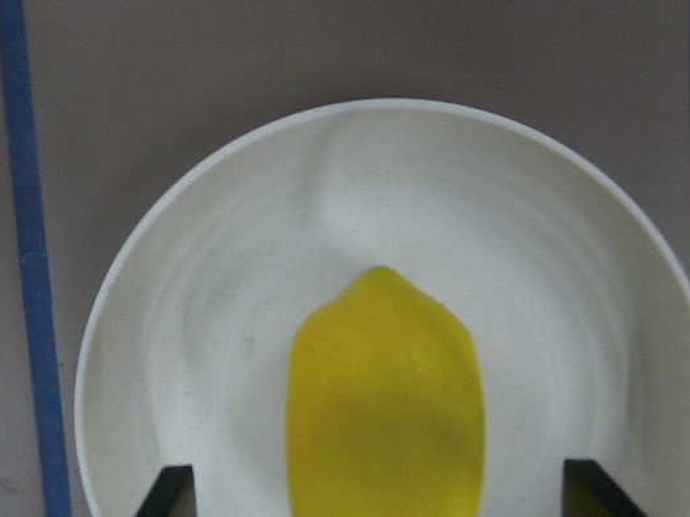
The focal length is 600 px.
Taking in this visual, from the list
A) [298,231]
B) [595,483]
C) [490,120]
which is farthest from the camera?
[298,231]

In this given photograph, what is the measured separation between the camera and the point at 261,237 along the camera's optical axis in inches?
7.99

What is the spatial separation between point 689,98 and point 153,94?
181 mm

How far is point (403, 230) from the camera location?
205mm

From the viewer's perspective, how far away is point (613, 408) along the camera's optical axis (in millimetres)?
207

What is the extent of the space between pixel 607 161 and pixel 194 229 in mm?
140

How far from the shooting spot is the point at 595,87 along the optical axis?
20.5 centimetres

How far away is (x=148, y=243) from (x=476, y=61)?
4.84 inches

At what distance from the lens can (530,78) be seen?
0.205 metres

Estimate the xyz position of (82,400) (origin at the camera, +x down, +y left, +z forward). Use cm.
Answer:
(4.4, 8.1, 18.5)

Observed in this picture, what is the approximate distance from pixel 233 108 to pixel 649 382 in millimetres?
166

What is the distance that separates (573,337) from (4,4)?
0.225m

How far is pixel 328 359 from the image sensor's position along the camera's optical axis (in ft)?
0.518

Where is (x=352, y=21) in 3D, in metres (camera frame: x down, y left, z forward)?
(-0.080, -0.003, 0.204)

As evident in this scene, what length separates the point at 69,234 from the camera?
21.0 centimetres

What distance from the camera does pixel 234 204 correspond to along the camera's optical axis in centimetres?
19.4

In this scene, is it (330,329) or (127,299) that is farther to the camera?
(127,299)

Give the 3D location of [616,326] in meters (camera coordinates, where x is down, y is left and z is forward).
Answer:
(0.023, -0.090, 0.203)

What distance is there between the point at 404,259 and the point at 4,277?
14.1cm

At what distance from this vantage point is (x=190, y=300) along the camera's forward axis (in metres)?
0.203

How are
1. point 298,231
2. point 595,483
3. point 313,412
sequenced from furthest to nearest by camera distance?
1. point 298,231
2. point 313,412
3. point 595,483

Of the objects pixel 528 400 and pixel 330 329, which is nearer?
pixel 330 329

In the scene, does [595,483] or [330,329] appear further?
[330,329]
